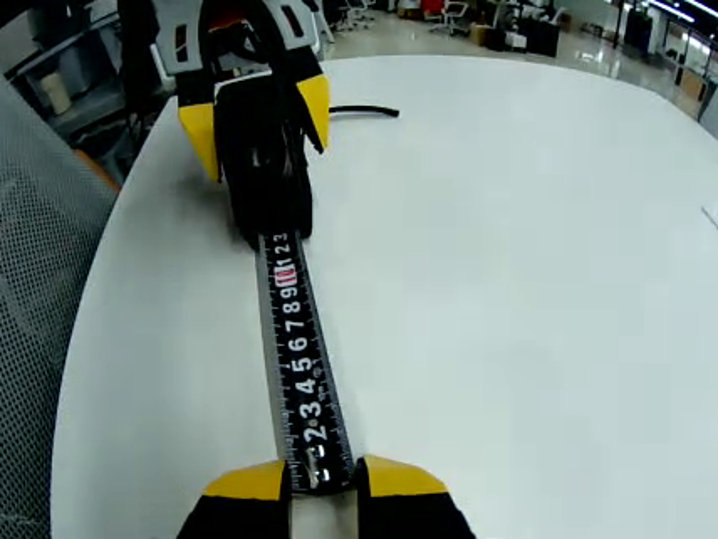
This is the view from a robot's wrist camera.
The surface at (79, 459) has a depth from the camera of 4.4 in.
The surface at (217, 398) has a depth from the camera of 5.5 in.
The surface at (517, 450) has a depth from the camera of 4.8 in.
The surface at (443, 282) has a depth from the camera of 7.2 in.
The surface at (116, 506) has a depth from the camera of 3.9 in.
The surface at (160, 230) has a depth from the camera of 8.6 in.
